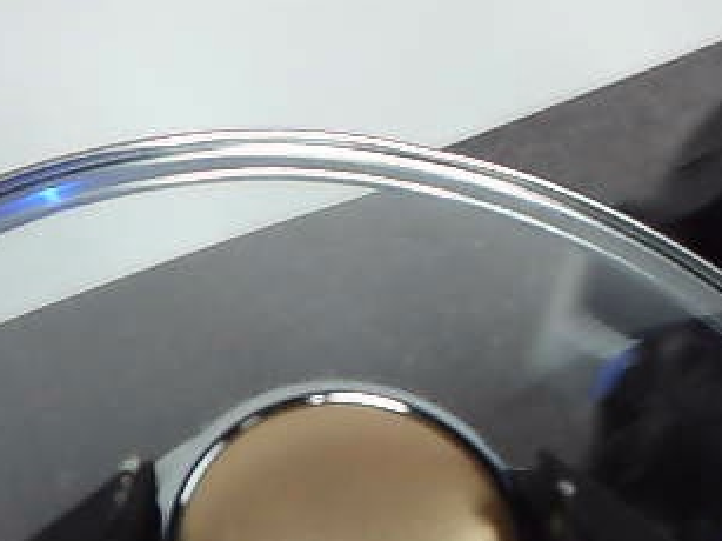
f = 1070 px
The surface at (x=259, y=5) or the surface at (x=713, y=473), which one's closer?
The surface at (x=713, y=473)
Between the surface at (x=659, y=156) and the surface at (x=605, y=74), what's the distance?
4.6 inches
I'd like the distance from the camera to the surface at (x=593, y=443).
7.9 inches
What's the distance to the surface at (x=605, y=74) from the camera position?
42.0 inches
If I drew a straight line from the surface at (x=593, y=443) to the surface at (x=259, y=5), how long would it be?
27.2 inches
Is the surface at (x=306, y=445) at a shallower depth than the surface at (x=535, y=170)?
Yes
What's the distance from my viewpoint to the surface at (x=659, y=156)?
39.3 inches
